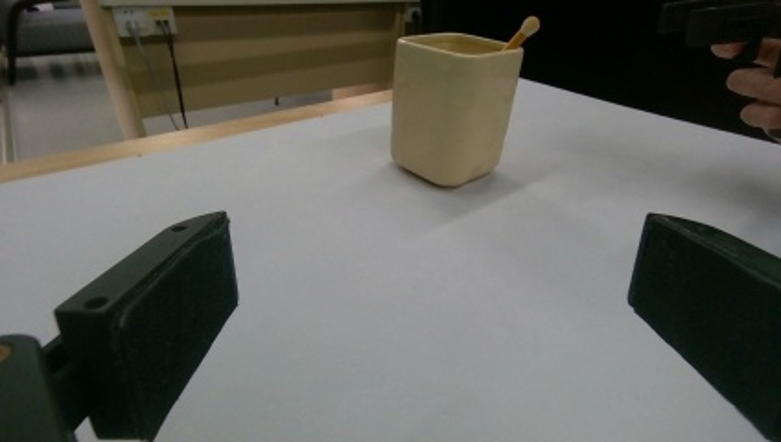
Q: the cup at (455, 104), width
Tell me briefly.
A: Best guess: 3.9 inches.
